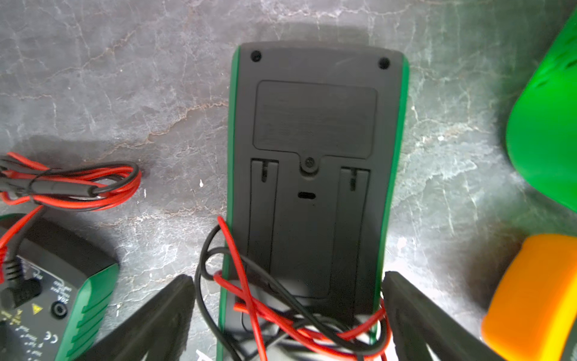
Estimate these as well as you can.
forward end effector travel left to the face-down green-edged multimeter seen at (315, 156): 2.4 cm
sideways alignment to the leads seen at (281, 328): Left by 0.3 cm
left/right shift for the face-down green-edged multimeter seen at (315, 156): Right by 1.3 cm
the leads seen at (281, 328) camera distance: 9.1 cm
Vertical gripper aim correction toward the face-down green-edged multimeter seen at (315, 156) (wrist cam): Up
